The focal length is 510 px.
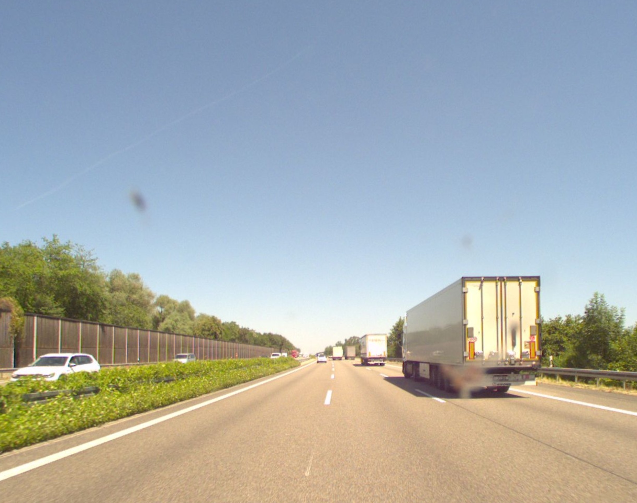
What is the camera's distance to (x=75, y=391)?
1288cm

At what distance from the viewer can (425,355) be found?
23183mm

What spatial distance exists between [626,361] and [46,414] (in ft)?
74.8

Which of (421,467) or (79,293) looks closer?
(421,467)

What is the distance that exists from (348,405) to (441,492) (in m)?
9.79

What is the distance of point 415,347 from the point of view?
2621cm

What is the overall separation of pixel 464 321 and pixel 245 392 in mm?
9889

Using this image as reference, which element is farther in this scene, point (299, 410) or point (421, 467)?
point (299, 410)

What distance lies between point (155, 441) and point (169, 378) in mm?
11265

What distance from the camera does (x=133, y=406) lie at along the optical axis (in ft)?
43.9

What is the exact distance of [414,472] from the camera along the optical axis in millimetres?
6070

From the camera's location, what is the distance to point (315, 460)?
22.6 ft

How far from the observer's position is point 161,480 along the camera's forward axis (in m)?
6.06

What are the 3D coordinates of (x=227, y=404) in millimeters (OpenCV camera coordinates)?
(-2923, 4924, 16035)

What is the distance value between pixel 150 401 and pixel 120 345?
175 ft

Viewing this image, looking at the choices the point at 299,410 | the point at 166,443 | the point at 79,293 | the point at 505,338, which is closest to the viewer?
the point at 166,443

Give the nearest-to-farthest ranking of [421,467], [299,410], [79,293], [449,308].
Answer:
[421,467] < [299,410] < [449,308] < [79,293]

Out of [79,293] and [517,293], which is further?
[79,293]

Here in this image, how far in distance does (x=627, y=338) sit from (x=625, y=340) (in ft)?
8.20

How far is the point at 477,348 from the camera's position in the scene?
15255mm

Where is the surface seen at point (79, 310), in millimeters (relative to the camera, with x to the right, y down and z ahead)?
(-26240, 6697, 57243)

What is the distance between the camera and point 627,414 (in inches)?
441

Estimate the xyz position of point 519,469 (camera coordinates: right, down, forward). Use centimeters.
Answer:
(262, 277, 607)
